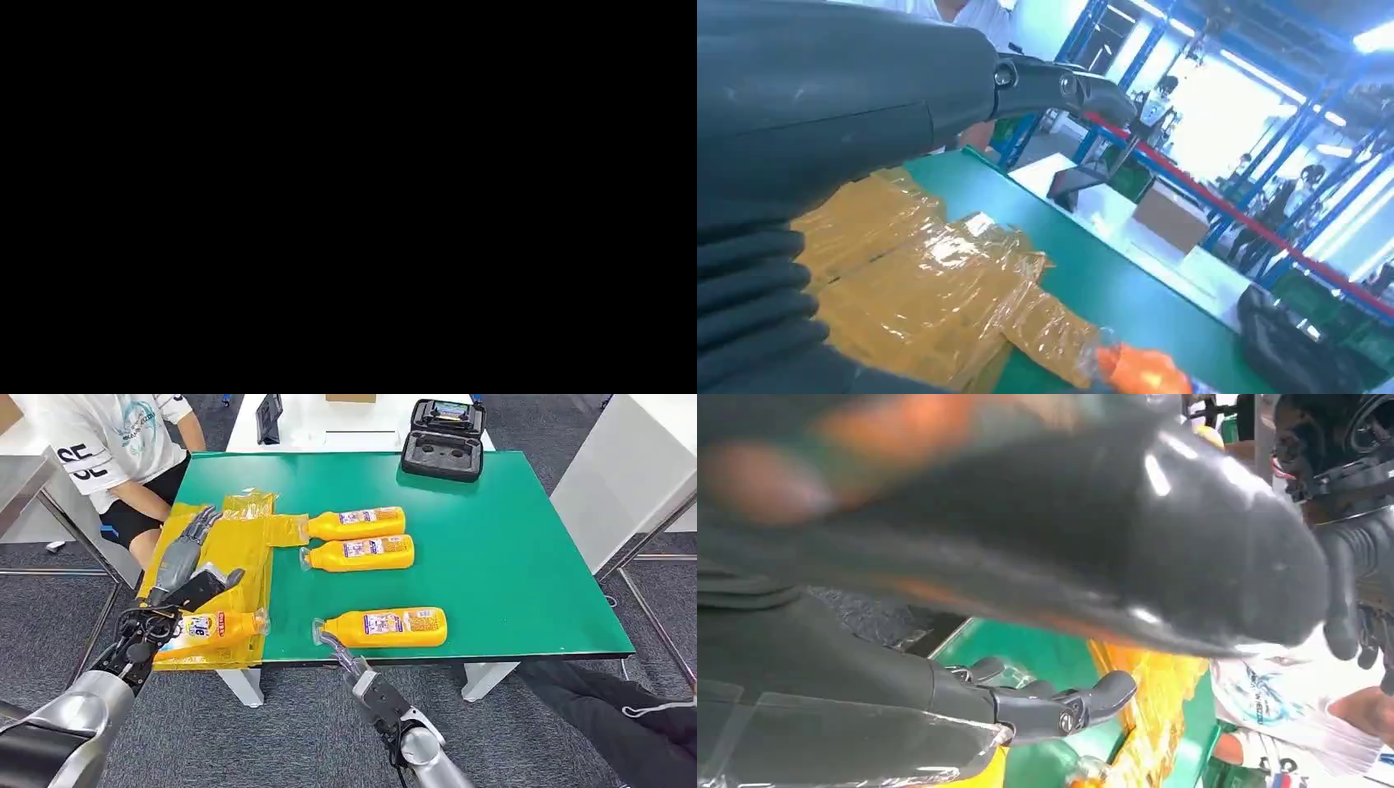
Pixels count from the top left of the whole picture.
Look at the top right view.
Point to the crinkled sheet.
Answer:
[928, 286]

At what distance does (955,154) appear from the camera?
2.364ft

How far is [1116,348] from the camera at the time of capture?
14.68 inches

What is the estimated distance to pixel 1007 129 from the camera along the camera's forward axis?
234.3cm
